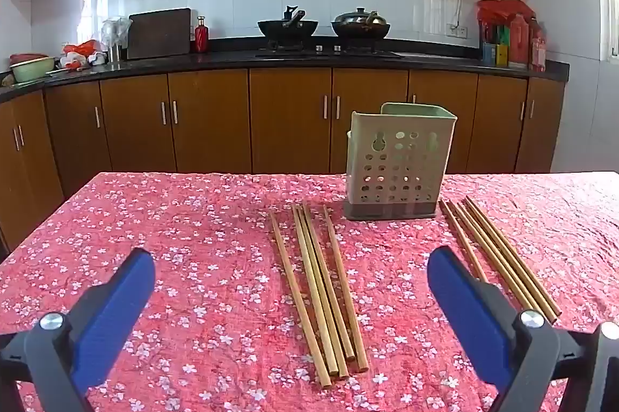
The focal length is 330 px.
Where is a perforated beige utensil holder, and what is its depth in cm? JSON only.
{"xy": [399, 147], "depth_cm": 38.4}
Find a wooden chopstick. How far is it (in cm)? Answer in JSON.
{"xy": [315, 353], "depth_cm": 22.3}
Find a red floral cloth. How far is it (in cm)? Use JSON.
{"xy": [214, 404], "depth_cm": 17.9}
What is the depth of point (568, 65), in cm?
145.8
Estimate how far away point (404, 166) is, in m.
0.39
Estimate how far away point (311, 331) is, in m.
0.25
